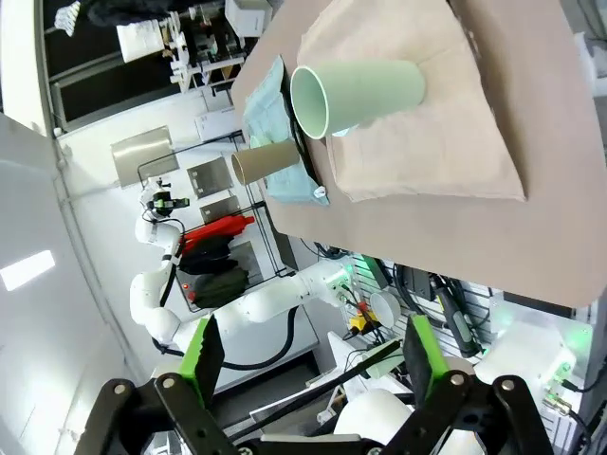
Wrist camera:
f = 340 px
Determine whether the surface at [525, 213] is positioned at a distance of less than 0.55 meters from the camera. Yep
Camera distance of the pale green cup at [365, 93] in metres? 0.361
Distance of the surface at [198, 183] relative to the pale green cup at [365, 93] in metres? 4.399
